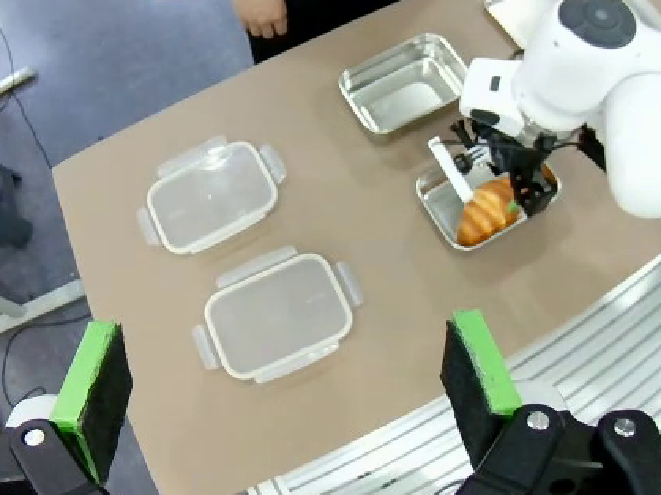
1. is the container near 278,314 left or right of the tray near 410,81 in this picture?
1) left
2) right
1
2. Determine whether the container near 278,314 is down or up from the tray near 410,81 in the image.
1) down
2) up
1
